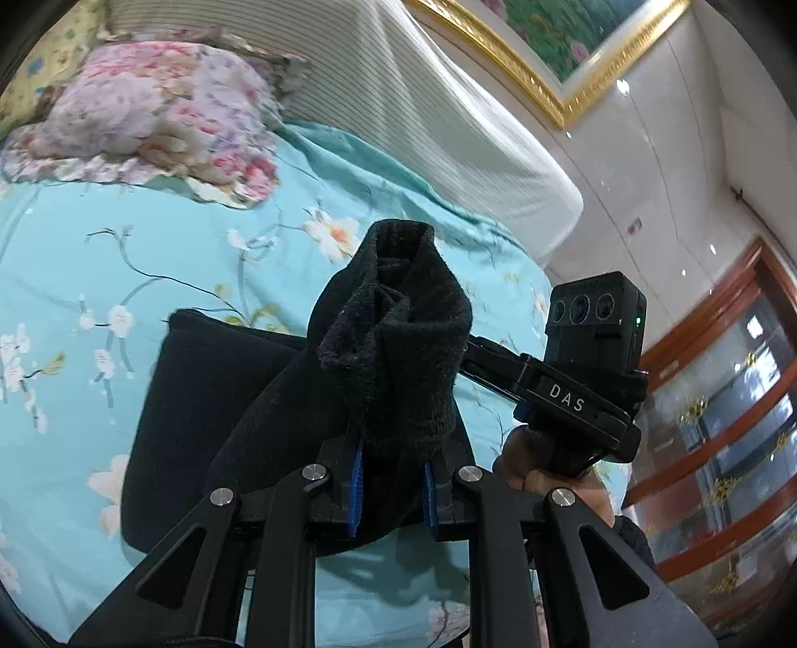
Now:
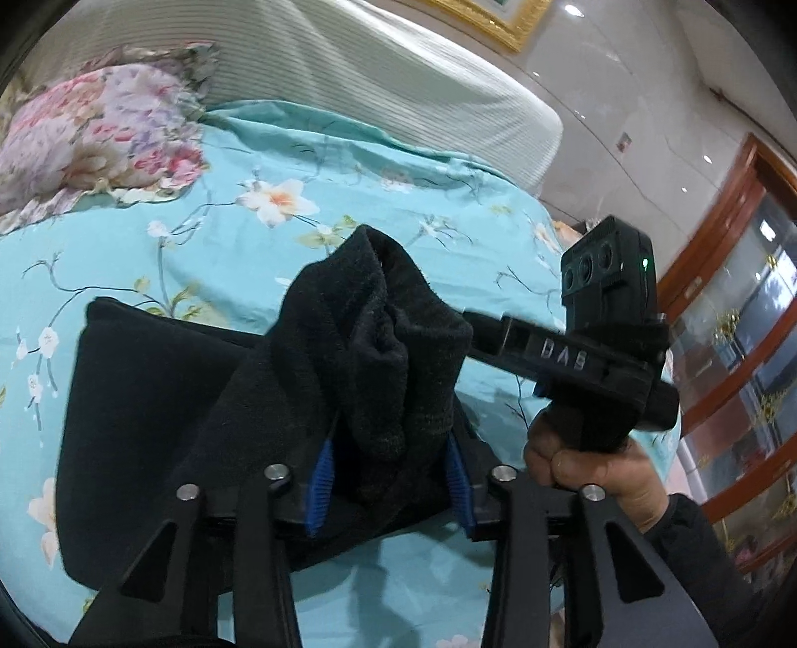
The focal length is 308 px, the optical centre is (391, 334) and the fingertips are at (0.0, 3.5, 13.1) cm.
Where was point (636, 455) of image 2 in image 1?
[595, 483]
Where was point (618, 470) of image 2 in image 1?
[580, 493]
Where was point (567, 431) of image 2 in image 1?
[540, 455]
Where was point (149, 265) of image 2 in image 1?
[229, 274]
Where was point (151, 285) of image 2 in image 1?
[232, 294]
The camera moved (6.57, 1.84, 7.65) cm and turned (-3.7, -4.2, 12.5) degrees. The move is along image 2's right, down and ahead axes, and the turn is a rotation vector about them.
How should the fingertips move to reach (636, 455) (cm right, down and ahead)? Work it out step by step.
Same point in image 1: (595, 483)
Lens distortion: too large to triangulate
Estimated depth ≈ 13.2 cm
Right of the camera ≈ 15.0 cm
Down from the camera ≈ 7.4 cm
From the fingertips = (right, down, depth) - fingertips = (15.0, 7.4, 13.2) - (0.0, 3.5, 13.1) = (15.0, 3.9, 0.1) cm
Between the fingers? no
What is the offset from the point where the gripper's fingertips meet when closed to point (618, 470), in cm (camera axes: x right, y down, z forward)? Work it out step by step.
Same point in image 1: (580, 493)
Lens distortion: too large to triangulate
Estimated depth ≈ 12.6 cm
Right of the camera ≈ 12.9 cm
Down from the camera ≈ 7.7 cm
From the fingertips = (right, down, depth) - fingertips = (12.9, 7.7, 12.6) - (0.0, 3.5, 13.1) = (12.9, 4.2, -0.5) cm
Between the fingers? no
